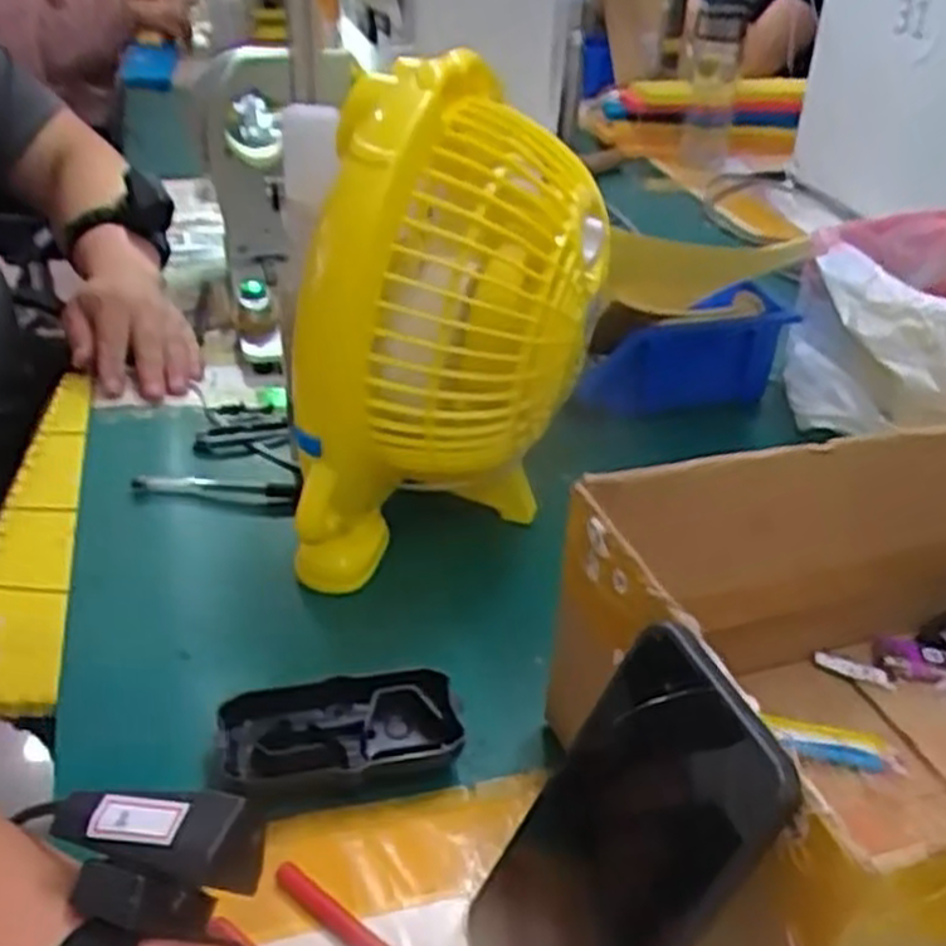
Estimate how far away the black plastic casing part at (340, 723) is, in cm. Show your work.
Edges: (218, 756), (457, 714)
Real span ≈ 11.4 cm
Apparent span = √((457 − 218)² + (756 − 714)²) = 243 px
Focal length ≈ 970 px
Distance from the camera = focal length × real span ÷ apparent span = 970 × 11.4 ÷ 243 = 45.5 cm
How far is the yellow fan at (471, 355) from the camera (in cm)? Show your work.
Edges: (471, 50), (339, 595)
Real span ≈ 31.1 cm
Apparent span = √((471 − 339)² + (595 − 50)²) = 561 px
Distance from the camera = focal length × real span ÷ apparent span = 970 × 31.1 ÷ 561 = 53.8 cm
